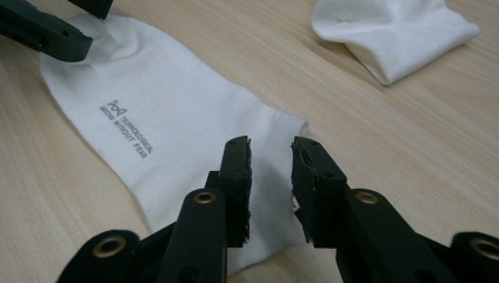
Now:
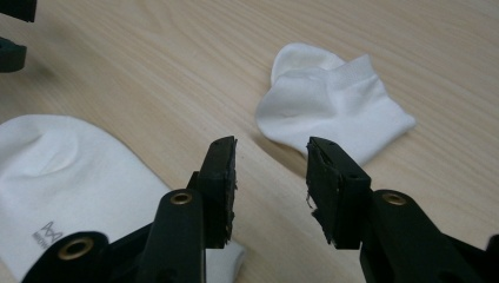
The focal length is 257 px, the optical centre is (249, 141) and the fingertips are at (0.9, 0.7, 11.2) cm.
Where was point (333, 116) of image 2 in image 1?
[390, 22]
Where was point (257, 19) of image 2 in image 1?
out of view
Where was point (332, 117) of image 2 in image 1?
[389, 23]
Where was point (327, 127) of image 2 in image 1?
[385, 31]
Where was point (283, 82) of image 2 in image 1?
out of view
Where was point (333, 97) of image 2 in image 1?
[390, 4]
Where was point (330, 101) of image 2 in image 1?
[387, 7]
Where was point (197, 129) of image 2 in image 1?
[250, 36]
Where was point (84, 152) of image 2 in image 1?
[144, 45]
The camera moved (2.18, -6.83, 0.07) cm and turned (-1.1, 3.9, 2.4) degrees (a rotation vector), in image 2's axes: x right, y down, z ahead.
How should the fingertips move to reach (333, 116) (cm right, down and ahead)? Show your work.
Match in image 1: (390, 22)
Lens distortion: small
Corrected for the turn = (390, 22) rotated by (1.1, -3.9, -2.4) degrees = (364, 15)
Shift in y = 15 - 116 = -101 px
Pixels from centre = 15 - 141 = -126 px
Depth = (focal length · move down - pixels from centre · move ahead) / shift = (257 · (-6.83) - (-126) · 0.07) / (-101) = (-1755.31 - (-8.82)) / (-101) = -1746.49 / (-101) = 17.3 cm
Right of the camera = (x - centre x) · depth / focal length = (333 - 249) · 17.3 / 257 = 5.7 cm
Down from the camera = (y - centre y) · depth / focal length = (116 - 141) · 17.3 / 257 = -1.7 cm
From the fingertips = (right, down, depth) - fingertips = (5.7, -1.7, 17.3) - (0.9, 0.7, 11.2) = (4.8, -2.4, 6.1) cm
Between the fingers? no
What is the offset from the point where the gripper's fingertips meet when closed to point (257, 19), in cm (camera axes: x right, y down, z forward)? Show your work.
Match in image 1: out of view, so can't triangulate
Estimated depth ≈ 23.4 cm
Right of the camera = (x - centre x) · depth / focal length = (257 - 249) · 23.4 / 257 = 0.7 cm
Down from the camera = (y - centre y) · depth / focal length = (19 - 141) · 23.4 / 257 = -11.1 cm
From the fingertips = (right, down, depth) - fingertips = (0.7, -11.1, 23.4) - (0.9, 0.7, 11.2) = (-0.2, -11.8, 12.2) cm
Between the fingers? no
